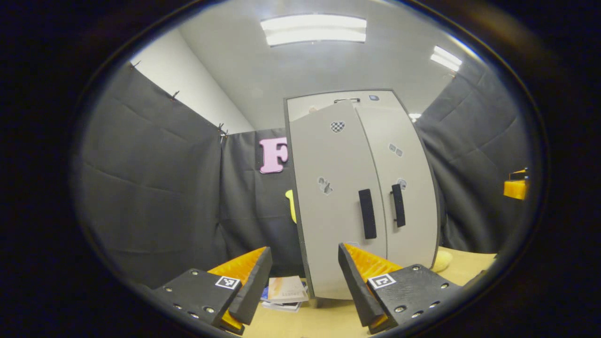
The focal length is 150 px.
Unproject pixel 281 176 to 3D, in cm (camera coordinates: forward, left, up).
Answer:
(108.7, 14.5, -4.3)

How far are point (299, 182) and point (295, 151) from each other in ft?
0.430

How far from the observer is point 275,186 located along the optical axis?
1.061 metres

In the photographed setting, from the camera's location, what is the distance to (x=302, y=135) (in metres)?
0.542

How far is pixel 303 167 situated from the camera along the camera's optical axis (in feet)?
1.676

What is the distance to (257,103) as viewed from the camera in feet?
7.628

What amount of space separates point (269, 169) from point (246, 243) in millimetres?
655

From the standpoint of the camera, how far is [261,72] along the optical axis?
165.3 centimetres

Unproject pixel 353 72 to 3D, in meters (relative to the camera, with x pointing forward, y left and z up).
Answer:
(1.602, -0.755, 1.605)

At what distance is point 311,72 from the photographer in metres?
1.677

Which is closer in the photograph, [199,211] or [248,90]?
[199,211]

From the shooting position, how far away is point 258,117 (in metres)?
2.740

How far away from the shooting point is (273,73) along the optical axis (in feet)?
5.582

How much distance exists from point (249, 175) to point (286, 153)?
34.3cm

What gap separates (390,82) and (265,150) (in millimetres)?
2248

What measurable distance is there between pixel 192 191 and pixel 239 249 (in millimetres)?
564

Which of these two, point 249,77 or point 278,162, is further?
point 249,77

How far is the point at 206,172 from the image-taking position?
0.980m

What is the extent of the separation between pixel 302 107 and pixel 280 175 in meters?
0.636

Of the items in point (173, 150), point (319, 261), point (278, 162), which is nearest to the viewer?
point (319, 261)

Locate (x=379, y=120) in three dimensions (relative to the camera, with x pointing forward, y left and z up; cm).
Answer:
(48.5, -29.7, 21.8)

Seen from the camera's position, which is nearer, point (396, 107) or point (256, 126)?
point (396, 107)

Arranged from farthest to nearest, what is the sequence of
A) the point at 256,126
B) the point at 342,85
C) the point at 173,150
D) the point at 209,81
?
the point at 256,126, the point at 342,85, the point at 209,81, the point at 173,150
